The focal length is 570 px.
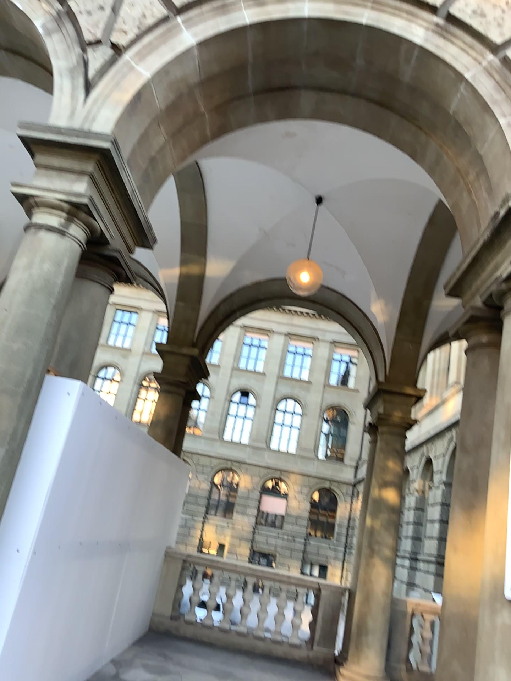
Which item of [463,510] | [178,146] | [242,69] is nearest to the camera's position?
[463,510]

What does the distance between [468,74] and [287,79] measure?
140cm

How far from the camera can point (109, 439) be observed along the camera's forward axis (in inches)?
168

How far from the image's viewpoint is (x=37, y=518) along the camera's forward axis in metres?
3.22

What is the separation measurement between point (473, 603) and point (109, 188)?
3311mm

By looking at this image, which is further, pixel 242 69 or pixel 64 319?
pixel 242 69

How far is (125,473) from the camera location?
15.8ft

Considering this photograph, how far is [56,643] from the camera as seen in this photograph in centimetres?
381

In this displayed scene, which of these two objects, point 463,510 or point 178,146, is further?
point 178,146

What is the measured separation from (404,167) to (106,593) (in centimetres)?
441

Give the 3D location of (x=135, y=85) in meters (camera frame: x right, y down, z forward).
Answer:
(-0.80, -1.67, 3.80)

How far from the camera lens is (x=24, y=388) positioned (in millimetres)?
3264

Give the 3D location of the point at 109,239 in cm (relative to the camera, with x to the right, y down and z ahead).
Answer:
(-99, -64, 385)

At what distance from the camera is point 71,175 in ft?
11.8

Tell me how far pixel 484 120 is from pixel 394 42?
803mm

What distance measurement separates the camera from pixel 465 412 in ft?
12.8

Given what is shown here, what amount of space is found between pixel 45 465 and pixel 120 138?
2231 mm

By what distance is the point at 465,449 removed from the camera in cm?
378

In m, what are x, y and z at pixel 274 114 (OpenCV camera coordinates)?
(0.16, -1.84, 4.75)

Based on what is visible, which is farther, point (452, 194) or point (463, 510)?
point (452, 194)

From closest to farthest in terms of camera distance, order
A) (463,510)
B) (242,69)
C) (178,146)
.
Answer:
(463,510) → (242,69) → (178,146)

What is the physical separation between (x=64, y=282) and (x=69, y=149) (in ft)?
2.81

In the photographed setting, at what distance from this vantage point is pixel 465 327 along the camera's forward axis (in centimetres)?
402
